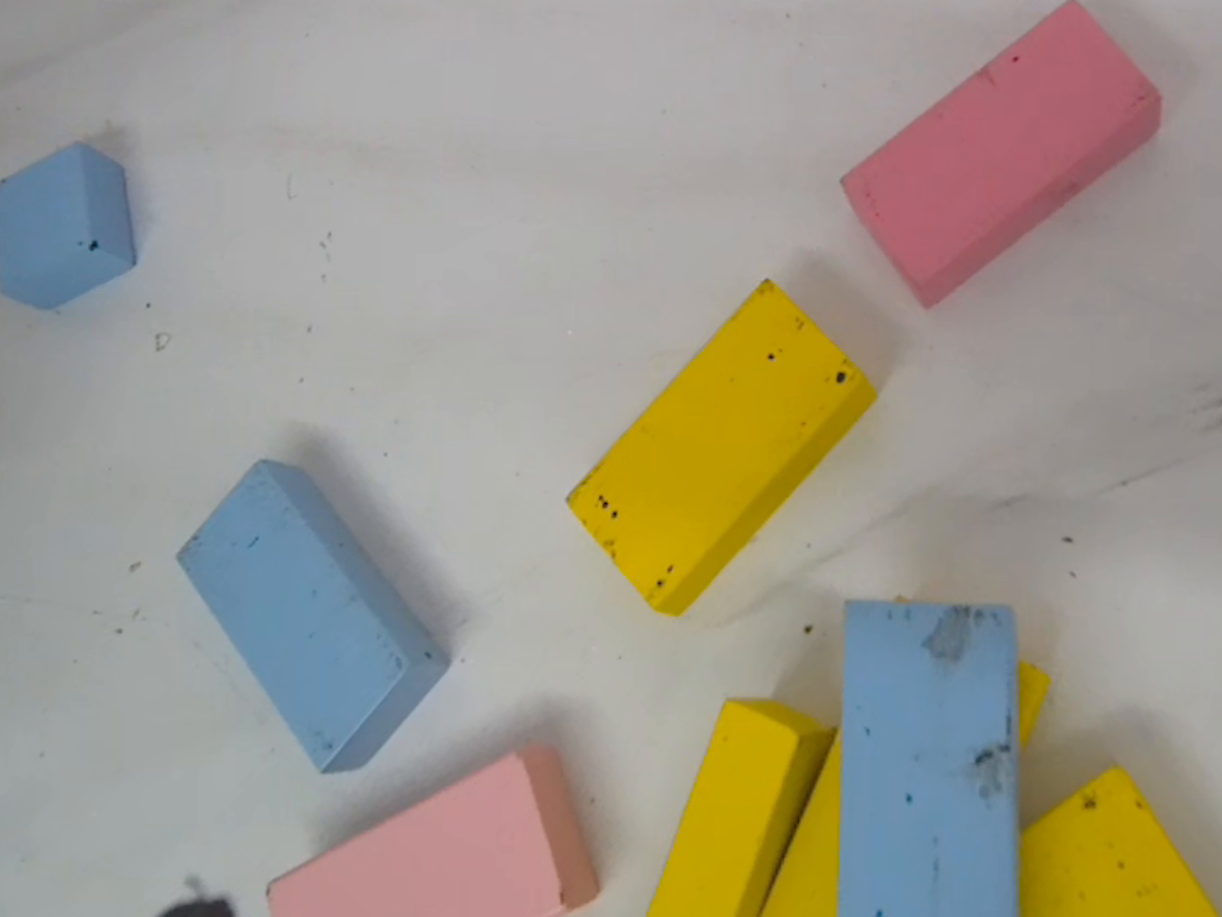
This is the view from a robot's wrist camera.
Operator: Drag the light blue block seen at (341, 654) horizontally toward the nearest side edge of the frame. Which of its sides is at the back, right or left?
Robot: Right.
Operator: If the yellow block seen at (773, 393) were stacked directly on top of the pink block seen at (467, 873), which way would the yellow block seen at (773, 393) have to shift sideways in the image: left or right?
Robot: Left.
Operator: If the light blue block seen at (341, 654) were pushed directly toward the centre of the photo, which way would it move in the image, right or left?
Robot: Right.
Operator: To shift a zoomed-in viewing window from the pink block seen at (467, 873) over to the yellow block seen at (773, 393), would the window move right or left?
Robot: Right.
